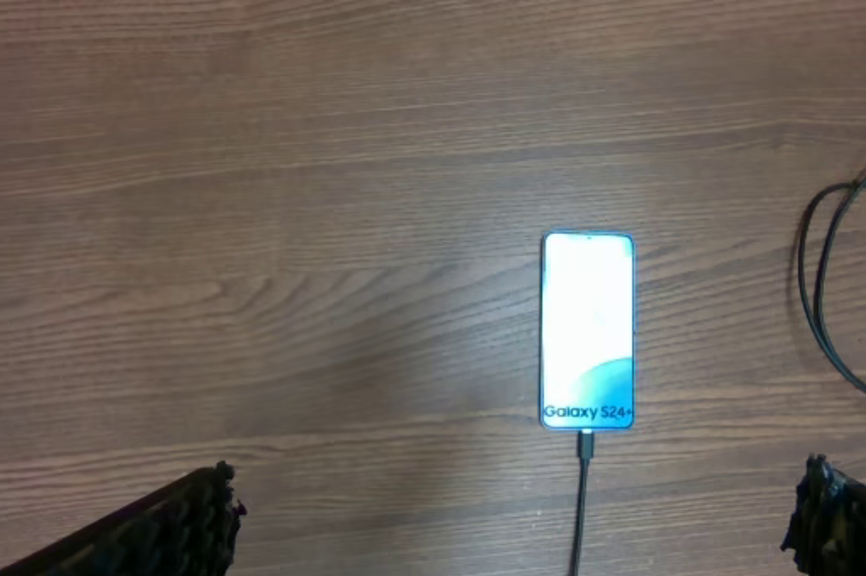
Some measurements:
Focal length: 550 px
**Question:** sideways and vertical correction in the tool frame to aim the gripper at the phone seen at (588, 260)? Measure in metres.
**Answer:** 0.074 to the right, then 0.092 down

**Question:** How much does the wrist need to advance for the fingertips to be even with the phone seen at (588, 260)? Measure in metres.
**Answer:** 0.350

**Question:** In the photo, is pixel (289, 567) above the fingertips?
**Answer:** no

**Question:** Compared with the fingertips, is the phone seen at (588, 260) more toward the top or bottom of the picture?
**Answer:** top

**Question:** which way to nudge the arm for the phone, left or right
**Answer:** right

